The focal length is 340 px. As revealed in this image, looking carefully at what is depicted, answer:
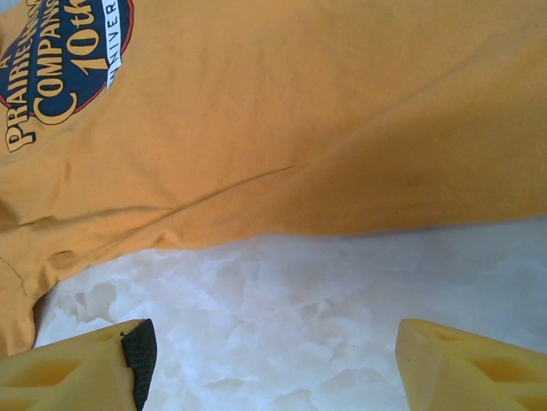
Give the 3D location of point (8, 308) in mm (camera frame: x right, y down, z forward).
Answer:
(-212, 79, 266)

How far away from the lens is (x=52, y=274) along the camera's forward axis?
0.835ft

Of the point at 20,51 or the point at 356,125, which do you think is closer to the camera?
the point at 356,125

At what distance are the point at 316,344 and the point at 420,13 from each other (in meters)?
0.19

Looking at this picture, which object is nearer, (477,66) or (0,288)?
(477,66)

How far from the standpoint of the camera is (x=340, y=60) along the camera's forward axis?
200 millimetres

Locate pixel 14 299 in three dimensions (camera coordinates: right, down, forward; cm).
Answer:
(-20.7, 7.2, 26.5)

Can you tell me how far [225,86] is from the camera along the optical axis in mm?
232

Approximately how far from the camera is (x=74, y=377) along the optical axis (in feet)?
0.21

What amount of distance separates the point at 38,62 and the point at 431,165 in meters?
0.35

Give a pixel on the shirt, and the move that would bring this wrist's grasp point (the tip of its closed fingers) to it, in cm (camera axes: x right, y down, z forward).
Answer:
(299, 112), offset (1.5, -9.3, 10.9)

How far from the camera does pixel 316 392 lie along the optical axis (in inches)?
6.23

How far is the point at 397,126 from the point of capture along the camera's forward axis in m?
0.18

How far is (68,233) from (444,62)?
280 mm

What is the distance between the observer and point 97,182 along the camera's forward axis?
0.855ft

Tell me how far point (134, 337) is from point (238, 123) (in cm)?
16.2

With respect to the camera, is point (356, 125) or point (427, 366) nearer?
point (427, 366)

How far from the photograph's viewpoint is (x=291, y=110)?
20.5cm
